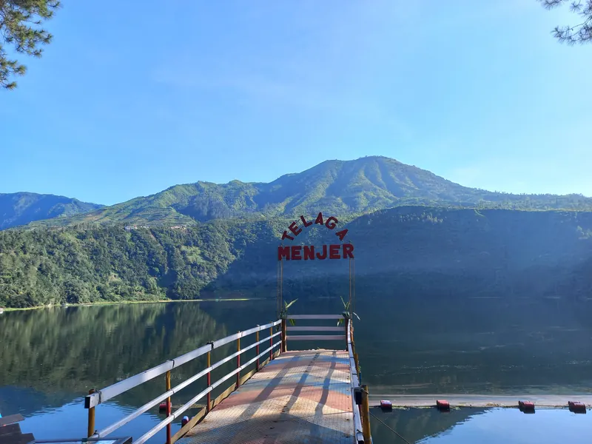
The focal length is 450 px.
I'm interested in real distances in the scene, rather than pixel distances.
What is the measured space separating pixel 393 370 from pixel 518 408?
11.1 m

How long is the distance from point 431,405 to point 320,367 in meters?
15.9

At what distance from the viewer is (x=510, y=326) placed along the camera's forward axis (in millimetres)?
56812

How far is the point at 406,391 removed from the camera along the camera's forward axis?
25.9 meters

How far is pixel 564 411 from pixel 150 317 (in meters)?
67.7

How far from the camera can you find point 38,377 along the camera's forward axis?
103 feet

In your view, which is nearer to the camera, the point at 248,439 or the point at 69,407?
the point at 248,439

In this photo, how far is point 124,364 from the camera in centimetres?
3619

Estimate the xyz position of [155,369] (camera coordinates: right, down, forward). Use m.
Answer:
(-1.29, 1.36, 4.16)

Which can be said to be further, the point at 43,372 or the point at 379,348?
the point at 379,348

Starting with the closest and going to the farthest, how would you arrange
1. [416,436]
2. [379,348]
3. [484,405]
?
[416,436]
[484,405]
[379,348]

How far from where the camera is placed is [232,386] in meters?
7.18

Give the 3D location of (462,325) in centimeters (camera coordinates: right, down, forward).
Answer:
(2116, 1324, 5747)

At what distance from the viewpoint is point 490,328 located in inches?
2192

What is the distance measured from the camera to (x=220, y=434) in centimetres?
460

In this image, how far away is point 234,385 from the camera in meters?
7.14

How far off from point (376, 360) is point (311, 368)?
95.4 feet

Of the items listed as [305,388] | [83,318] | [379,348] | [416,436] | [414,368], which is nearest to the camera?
[305,388]

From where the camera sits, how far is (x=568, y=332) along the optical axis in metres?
51.4

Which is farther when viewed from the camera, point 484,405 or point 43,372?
point 43,372

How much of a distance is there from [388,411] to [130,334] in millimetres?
41420

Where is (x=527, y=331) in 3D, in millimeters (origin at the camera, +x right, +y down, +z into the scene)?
(26773, 12682, 52062)

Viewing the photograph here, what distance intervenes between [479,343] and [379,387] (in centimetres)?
2139
